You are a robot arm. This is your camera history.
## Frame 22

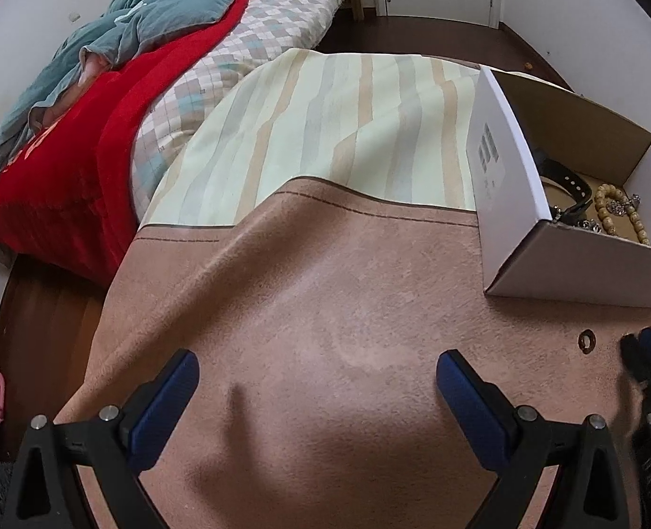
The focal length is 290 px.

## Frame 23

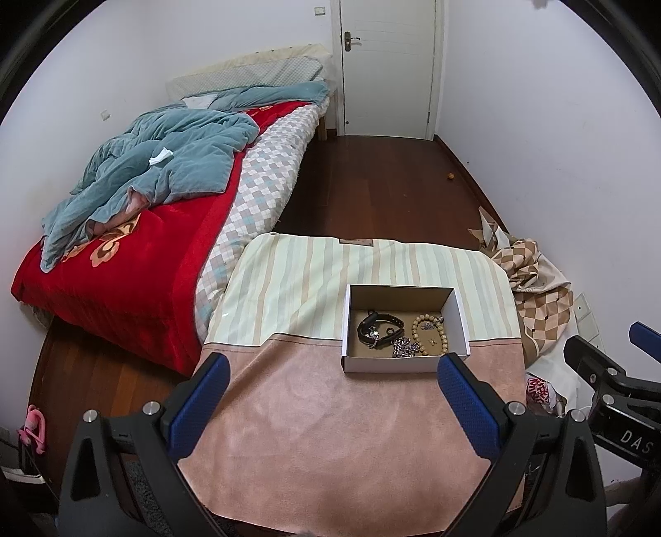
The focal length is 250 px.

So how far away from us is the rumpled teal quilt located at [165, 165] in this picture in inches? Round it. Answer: about 24 inches
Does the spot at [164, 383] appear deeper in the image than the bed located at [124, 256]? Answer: yes
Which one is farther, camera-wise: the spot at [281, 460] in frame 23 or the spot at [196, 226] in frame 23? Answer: the spot at [196, 226] in frame 23
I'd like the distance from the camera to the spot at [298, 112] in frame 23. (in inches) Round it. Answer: about 48 inches
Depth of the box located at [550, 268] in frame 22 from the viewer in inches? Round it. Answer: about 4 inches
